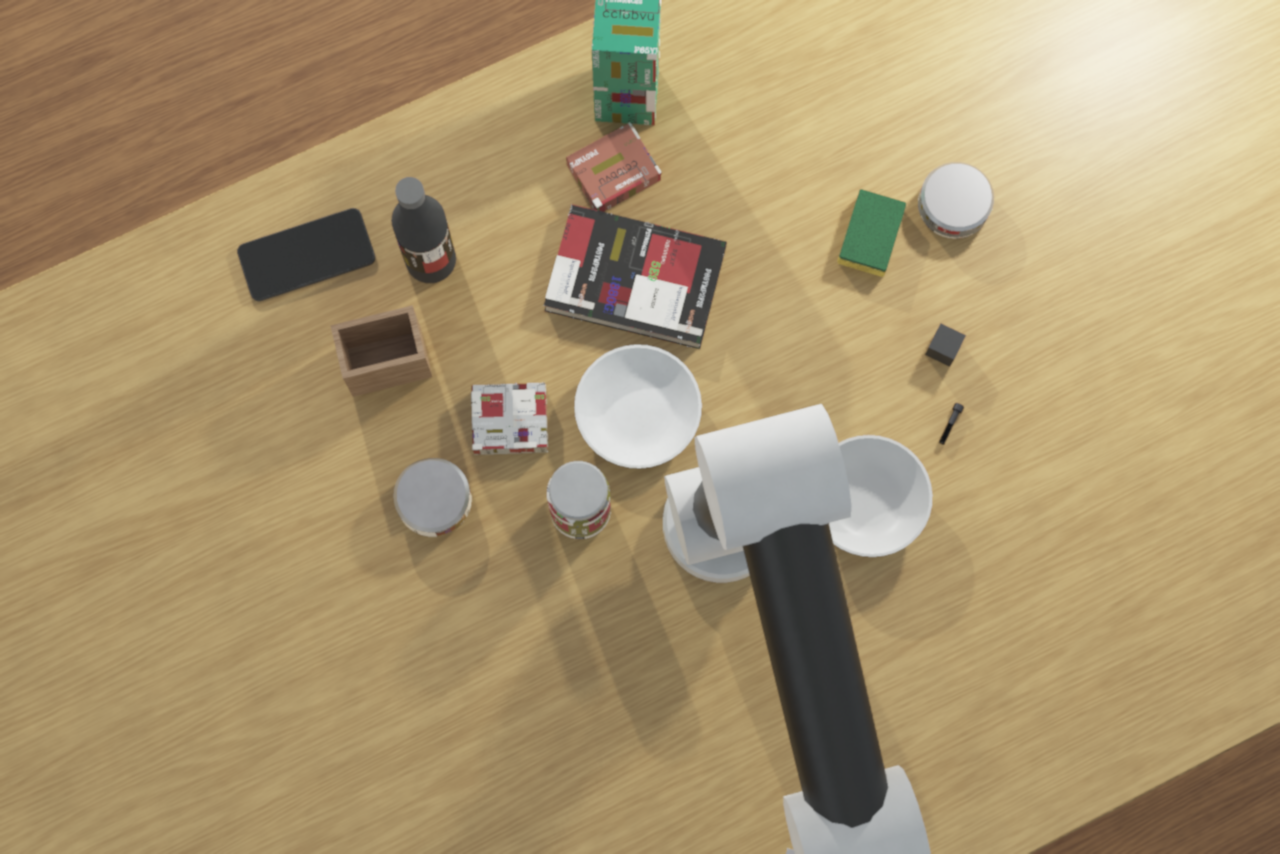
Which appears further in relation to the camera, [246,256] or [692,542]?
[246,256]

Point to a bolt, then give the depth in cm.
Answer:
(951, 422), 230.6 cm

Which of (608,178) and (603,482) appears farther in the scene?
(608,178)

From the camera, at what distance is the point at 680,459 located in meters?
2.305

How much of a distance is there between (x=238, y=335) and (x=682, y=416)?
1.711ft

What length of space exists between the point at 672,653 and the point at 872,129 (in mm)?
667

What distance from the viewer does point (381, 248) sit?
2362mm

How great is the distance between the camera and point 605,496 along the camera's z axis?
7.149ft

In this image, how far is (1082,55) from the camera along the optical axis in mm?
2422

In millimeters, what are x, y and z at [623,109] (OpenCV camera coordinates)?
(-19, -370, 2358)

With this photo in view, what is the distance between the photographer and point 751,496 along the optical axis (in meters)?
1.658

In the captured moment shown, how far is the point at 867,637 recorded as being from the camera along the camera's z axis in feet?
7.408

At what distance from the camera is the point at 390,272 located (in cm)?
235.6

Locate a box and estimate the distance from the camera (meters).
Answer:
[613, 168], 2.357 meters

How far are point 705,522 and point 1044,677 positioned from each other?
0.469 m

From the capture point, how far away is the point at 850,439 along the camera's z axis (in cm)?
226.8

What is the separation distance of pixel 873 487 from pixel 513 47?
1393 millimetres

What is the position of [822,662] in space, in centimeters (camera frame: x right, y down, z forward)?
(15.5, 20.1, 172.5)
